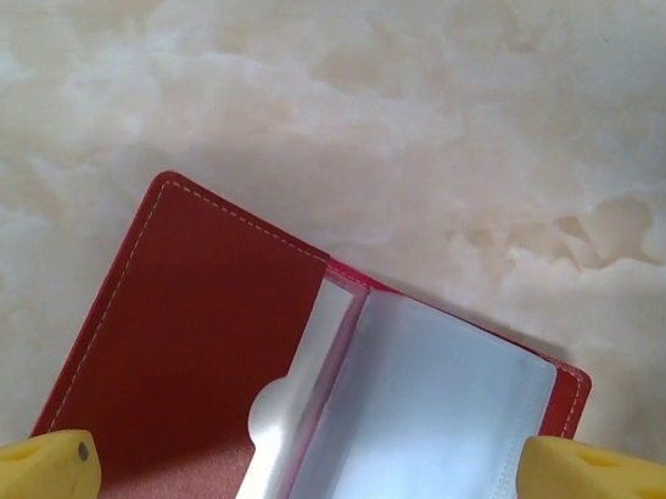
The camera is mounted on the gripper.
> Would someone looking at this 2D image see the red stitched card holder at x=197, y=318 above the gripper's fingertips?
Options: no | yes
yes
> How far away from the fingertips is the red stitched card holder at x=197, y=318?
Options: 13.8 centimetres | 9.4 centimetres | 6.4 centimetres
6.4 centimetres
